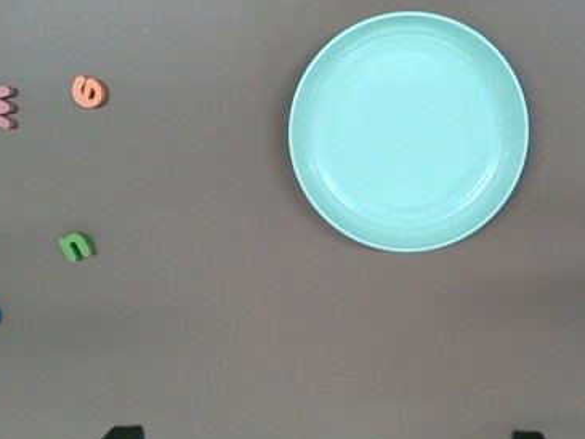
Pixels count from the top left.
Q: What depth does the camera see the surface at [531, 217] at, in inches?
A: The surface at [531, 217] sits about 20.9 in away.
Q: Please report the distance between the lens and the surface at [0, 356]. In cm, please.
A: 63.6 cm or so.
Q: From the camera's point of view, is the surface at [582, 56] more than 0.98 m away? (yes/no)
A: no
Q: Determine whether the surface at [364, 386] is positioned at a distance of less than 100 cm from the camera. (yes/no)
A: yes
